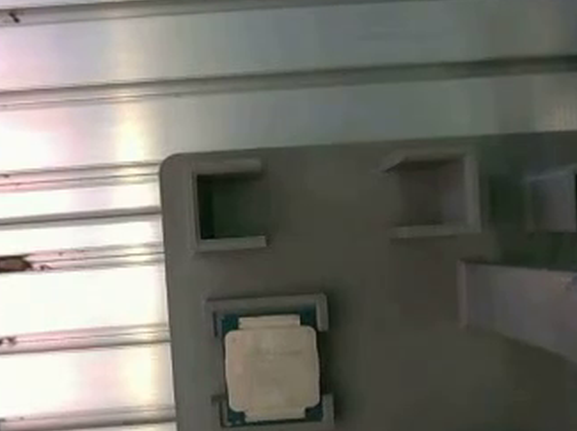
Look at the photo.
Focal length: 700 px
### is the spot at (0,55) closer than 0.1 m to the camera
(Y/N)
N

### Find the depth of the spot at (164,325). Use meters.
0.338

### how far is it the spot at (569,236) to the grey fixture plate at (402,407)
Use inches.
4.6

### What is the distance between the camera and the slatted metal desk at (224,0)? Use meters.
0.345

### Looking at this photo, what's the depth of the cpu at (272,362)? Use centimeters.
32.1

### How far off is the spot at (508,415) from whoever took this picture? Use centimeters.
34.5

